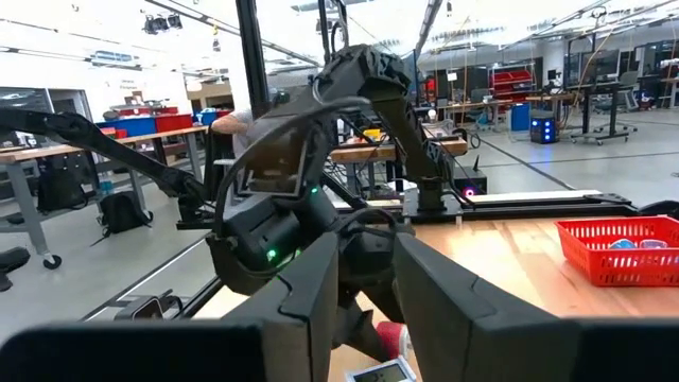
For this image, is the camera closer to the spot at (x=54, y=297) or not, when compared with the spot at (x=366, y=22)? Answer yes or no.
yes
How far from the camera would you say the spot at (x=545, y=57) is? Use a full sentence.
In this image, the depth of the spot at (x=545, y=57) is roughly 16 feet.
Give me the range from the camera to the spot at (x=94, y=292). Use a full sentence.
The distance between the lens and the spot at (x=94, y=292) is 8 feet.
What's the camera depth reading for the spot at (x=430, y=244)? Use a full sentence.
The picture puts the spot at (x=430, y=244) at a depth of 2 feet.
